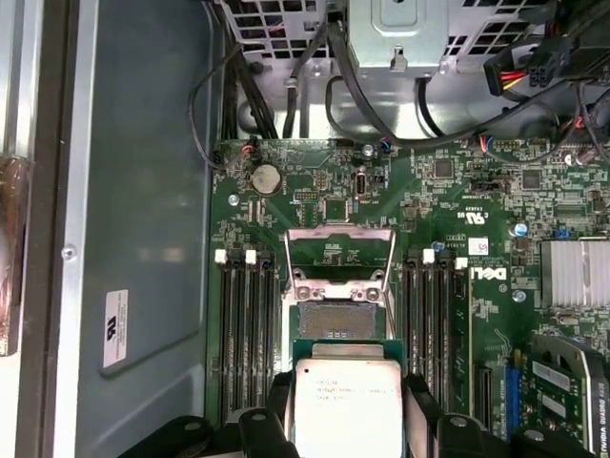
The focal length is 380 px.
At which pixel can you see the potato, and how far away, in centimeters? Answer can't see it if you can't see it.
can't see it

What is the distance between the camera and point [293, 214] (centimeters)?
Approximately 26.5 centimetres

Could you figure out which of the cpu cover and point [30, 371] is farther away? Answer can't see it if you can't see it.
The cpu cover

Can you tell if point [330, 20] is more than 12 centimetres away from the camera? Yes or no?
Yes

